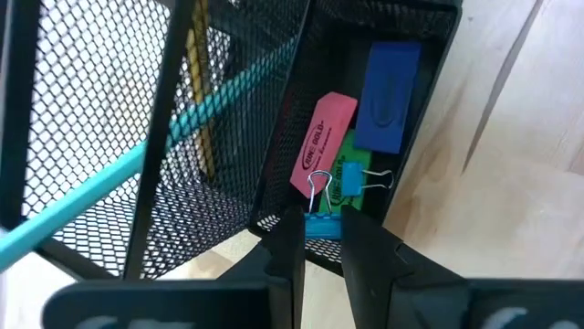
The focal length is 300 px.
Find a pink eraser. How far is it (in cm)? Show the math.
Location: (325, 142)
Edge pixels: (302, 193), (341, 93)
Span in pixels = sqrt((341 - 302)^2 + (193 - 93)^2) = 107 px
Physical span: about 5.4 cm
Depth = focal length * physical span / span in pixels = 300 * 5.4 / 107 = 15.1 cm
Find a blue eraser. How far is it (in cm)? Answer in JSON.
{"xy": [388, 96], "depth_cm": 13.3}
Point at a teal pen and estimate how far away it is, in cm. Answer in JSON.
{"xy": [114, 174], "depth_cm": 8.4}
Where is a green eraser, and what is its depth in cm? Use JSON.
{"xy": [339, 160], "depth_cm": 14.8}
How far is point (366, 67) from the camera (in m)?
0.147
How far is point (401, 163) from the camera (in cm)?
13.9
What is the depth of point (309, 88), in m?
0.144
